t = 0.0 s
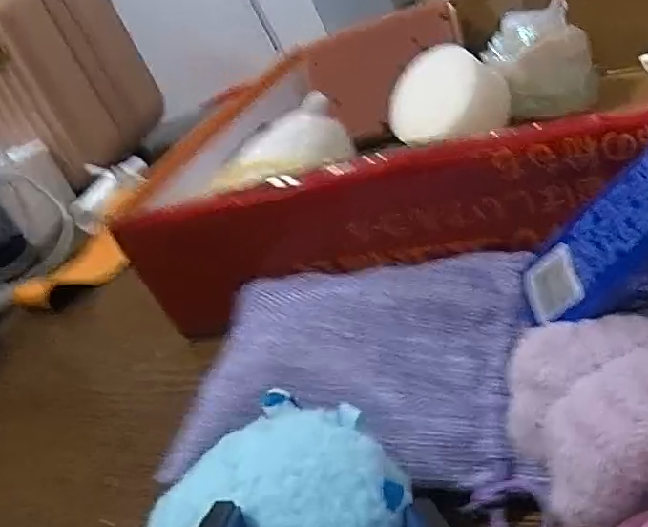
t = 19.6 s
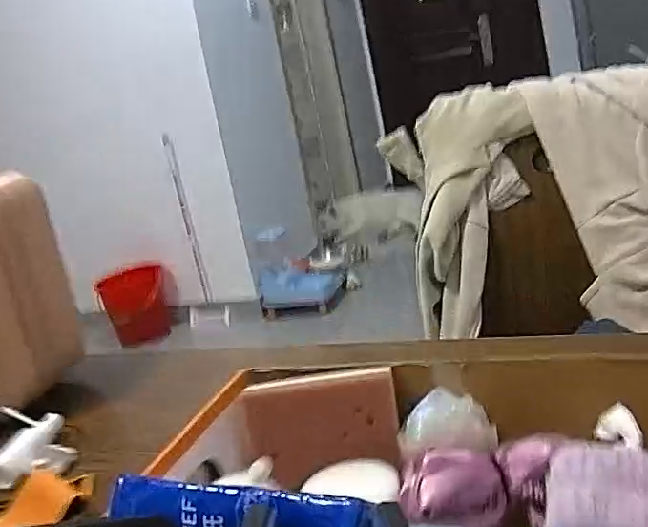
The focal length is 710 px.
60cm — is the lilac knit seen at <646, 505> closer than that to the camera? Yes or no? Yes.
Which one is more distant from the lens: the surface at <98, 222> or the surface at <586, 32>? The surface at <98, 222>.
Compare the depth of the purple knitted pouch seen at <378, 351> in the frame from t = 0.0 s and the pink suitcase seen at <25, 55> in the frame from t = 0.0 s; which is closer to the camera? The purple knitted pouch.
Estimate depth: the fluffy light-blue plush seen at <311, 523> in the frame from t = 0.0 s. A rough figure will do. 13cm.
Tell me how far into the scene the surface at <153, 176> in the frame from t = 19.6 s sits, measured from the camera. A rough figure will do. 298cm.
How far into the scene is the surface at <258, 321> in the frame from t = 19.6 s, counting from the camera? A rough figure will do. 299cm.
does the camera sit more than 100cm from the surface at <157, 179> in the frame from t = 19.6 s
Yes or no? Yes.
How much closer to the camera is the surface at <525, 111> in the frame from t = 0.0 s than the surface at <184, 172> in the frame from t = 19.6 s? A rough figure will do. 257cm.
